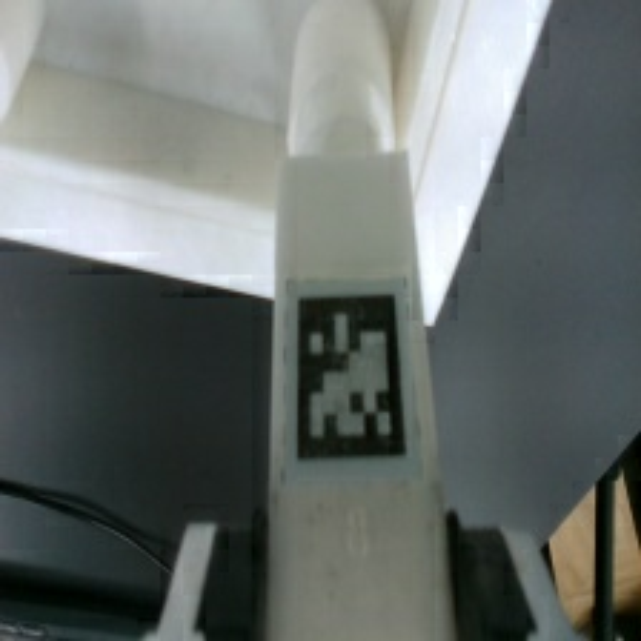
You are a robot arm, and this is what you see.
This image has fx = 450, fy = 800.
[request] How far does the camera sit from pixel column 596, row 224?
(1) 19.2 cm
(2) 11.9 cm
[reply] (1)
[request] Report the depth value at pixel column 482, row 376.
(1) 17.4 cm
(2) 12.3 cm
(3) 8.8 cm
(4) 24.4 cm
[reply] (4)
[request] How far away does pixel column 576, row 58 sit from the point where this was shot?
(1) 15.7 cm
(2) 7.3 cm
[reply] (1)
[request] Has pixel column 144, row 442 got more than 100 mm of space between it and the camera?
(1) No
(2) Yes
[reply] (2)
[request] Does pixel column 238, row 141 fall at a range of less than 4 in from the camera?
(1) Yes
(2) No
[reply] (2)
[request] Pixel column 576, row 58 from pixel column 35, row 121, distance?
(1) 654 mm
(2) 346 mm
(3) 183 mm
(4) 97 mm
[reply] (3)
